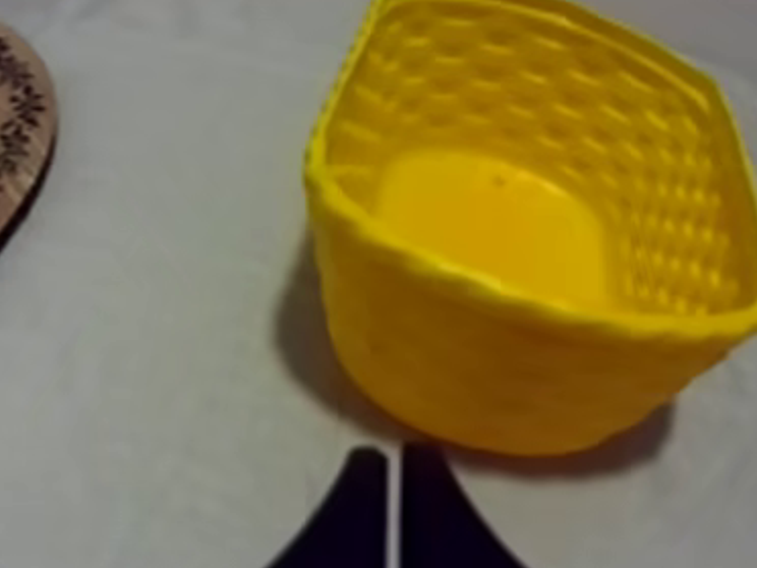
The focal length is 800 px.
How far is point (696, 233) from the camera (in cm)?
34.9
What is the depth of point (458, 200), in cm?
40.8
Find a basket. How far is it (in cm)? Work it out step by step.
Pixel: (495, 363)
Edge pixels: (313, 134), (751, 335)
Apparent span = √((751 − 313)² + (335 − 134)²) = 482 px
True span ≈ 16.2 cm
Depth = focal length × true span / apparent span = 800 × 16.2 / 482 = 26.9 cm
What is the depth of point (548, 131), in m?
0.421
